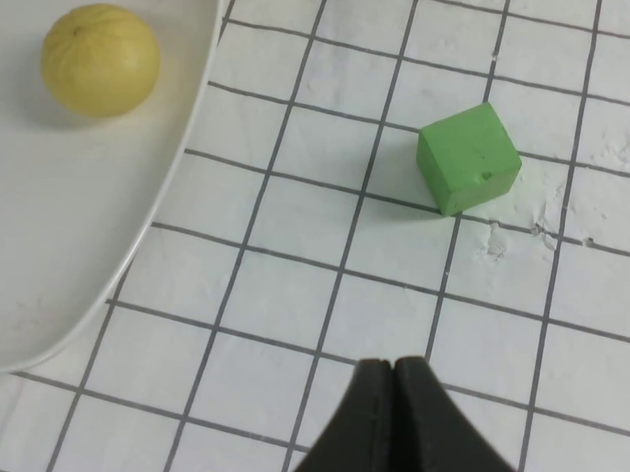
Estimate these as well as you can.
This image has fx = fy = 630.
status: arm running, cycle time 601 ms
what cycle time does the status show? 601 ms
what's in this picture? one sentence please a green block sits on a white surface with a dark grid pattern, next to a white dish holding a rounded yellow object, with a dark gripper at the bottom edge.
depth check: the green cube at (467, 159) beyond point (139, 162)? No.
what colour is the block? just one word green
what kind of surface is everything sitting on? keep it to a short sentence it's a white surface with a grid of dark lines.
